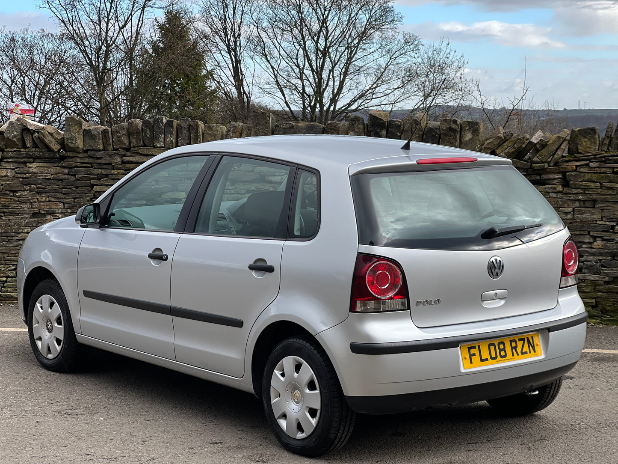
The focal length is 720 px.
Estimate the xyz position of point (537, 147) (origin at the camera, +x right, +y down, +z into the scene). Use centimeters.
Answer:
(234, -87, 740)

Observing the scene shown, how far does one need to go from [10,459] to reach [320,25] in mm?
30327

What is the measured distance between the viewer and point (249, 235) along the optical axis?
3.91m

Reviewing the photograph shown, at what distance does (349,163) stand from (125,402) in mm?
2248

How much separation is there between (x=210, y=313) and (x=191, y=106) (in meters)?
29.1

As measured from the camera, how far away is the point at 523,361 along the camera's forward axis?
11.6 feet

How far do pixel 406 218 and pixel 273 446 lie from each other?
1420 mm

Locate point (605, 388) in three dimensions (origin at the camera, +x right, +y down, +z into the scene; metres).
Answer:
(2.08, 1.10, 5.06)

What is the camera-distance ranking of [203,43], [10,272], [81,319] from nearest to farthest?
[81,319] → [10,272] → [203,43]

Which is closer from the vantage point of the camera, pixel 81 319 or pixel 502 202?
pixel 502 202

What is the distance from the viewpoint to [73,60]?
2920 cm

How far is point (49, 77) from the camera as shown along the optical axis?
29578 mm

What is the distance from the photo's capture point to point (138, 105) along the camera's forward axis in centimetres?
2880

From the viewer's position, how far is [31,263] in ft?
17.7

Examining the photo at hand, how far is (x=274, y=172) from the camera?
399 centimetres

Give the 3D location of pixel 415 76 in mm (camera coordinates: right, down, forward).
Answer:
(4657, -6807, 31703)

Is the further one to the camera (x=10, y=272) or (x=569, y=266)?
(x=10, y=272)

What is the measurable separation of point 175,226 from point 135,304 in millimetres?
571

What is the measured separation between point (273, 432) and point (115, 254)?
1605 mm

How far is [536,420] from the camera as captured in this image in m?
4.27

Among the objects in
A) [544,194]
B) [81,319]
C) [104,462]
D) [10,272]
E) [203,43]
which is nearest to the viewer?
[104,462]

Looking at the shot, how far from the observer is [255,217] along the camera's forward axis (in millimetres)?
3941

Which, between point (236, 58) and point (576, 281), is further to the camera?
point (236, 58)
